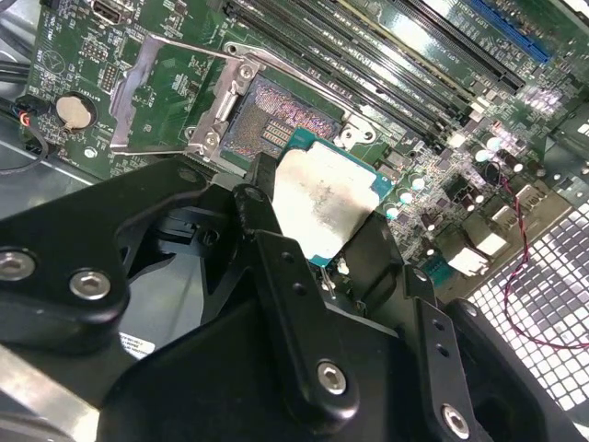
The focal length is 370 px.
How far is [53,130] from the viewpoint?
0.228m

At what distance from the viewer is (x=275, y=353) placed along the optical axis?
0.220ft

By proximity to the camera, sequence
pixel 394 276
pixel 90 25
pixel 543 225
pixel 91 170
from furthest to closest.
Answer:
1. pixel 91 170
2. pixel 543 225
3. pixel 90 25
4. pixel 394 276

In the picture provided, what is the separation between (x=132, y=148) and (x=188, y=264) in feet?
0.267

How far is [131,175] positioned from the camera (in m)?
0.092

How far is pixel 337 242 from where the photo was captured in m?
0.155

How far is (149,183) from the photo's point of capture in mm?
93

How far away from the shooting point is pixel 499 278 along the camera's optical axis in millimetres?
237

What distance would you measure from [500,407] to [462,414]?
0.098ft

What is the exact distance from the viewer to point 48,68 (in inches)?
8.20

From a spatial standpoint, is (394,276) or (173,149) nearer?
(394,276)

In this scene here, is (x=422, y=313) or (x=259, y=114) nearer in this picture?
(x=422, y=313)

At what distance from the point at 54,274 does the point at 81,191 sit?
2.6 cm

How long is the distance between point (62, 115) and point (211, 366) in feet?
0.713

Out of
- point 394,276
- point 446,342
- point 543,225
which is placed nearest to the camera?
point 446,342

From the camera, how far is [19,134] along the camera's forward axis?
0.750 ft

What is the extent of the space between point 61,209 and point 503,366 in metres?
0.111

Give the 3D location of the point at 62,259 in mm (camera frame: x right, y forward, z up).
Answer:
(-40, 62, -7)

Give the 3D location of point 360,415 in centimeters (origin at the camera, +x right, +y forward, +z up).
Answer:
(1.2, 6.6, -3.6)

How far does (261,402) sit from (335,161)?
0.310 feet

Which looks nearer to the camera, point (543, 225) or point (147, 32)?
point (147, 32)

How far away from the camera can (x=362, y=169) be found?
0.454 feet

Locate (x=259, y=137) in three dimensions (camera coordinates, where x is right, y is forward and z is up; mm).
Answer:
(-21, 226, 50)
